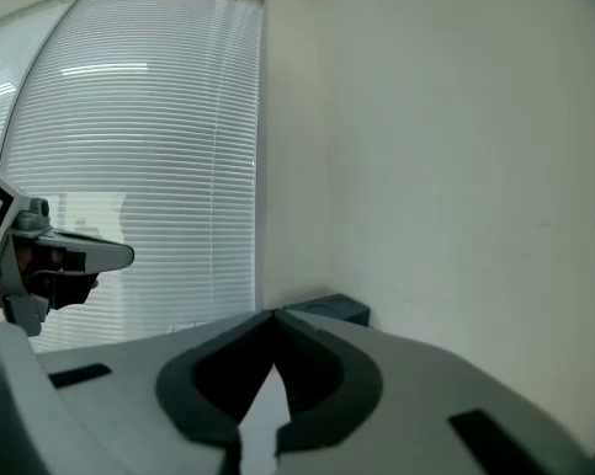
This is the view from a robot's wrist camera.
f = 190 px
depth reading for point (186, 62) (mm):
437
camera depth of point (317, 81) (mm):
649
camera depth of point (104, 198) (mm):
384
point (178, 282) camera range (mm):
519
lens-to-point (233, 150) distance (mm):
563
